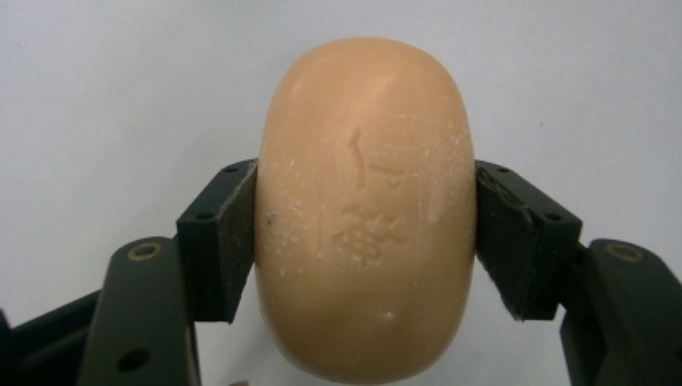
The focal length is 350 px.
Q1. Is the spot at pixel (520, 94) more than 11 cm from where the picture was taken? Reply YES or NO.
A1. YES

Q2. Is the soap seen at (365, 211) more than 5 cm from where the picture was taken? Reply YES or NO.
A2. YES

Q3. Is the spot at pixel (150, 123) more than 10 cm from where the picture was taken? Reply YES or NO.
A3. YES

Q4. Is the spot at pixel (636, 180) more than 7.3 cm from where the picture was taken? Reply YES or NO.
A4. YES

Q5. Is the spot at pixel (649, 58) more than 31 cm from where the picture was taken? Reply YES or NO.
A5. NO

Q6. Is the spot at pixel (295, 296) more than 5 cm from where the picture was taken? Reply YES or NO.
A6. YES

